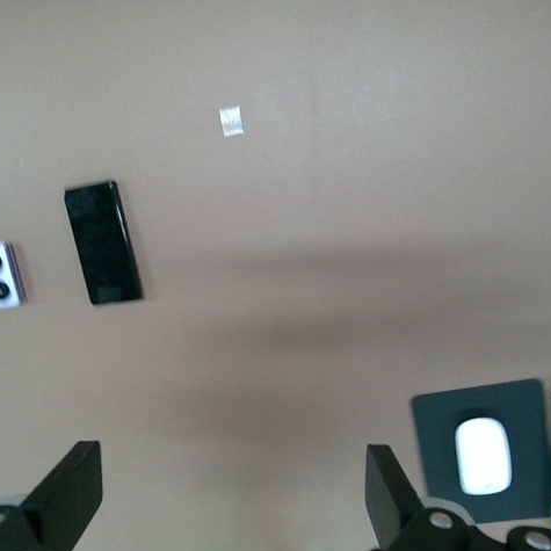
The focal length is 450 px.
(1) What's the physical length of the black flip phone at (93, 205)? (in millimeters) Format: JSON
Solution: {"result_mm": 151}
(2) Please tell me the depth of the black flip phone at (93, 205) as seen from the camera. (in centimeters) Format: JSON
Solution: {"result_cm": 56.9}
